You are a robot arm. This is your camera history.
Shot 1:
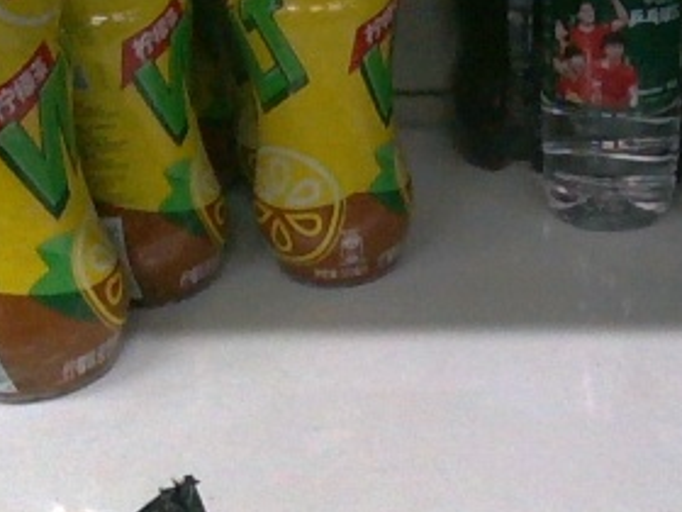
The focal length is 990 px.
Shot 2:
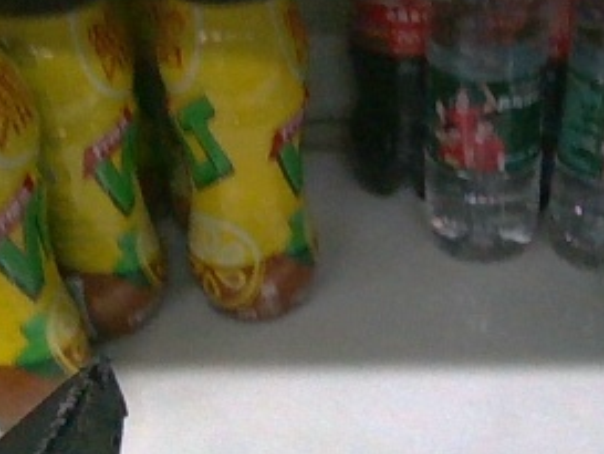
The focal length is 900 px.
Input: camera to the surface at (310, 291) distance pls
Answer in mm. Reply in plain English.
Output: Close to 484 millimeters.
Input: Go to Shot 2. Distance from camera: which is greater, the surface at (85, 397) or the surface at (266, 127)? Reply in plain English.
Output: Farther: the surface at (266, 127)
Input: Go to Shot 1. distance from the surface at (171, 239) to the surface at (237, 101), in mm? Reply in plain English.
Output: 65 millimeters or so.
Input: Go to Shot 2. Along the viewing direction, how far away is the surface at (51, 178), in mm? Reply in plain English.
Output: The surface at (51, 178) sits about 401 millimeters away.
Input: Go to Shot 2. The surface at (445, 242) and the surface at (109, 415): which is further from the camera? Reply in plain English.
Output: I think the surface at (445, 242).
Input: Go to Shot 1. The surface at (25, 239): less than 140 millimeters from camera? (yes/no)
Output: no
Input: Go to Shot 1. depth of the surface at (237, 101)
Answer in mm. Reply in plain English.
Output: The surface at (237, 101) sits about 422 millimeters away.
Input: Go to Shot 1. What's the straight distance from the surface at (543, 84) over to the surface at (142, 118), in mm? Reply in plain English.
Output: Close to 176 millimeters.
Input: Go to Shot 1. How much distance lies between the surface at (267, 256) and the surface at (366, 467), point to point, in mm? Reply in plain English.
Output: Around 155 millimeters, point to point.
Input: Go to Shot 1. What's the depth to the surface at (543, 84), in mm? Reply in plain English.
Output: Roughly 440 millimeters.
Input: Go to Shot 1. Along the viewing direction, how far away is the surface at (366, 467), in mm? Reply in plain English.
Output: 318 millimeters or so.
